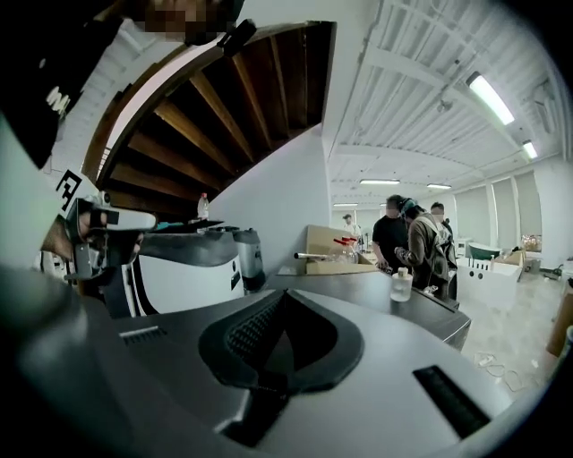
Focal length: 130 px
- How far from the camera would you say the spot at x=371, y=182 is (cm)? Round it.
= 326
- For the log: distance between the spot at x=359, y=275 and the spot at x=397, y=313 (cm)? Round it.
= 35
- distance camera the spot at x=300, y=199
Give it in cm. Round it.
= 163
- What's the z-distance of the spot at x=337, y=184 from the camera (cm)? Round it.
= 414
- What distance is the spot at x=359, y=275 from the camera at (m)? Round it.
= 0.60
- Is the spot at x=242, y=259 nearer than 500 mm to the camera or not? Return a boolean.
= False
